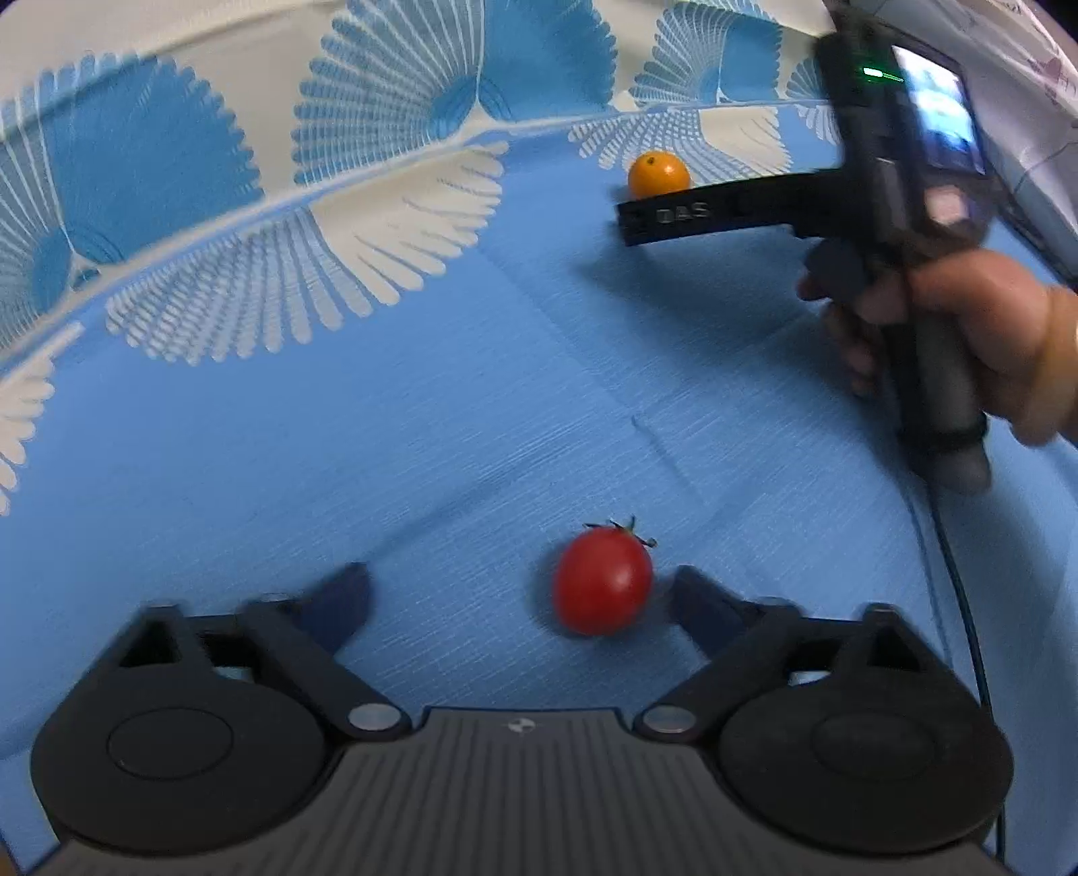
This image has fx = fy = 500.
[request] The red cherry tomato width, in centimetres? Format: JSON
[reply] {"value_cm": 3.1}
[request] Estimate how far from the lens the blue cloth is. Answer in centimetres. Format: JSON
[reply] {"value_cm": 17.9}
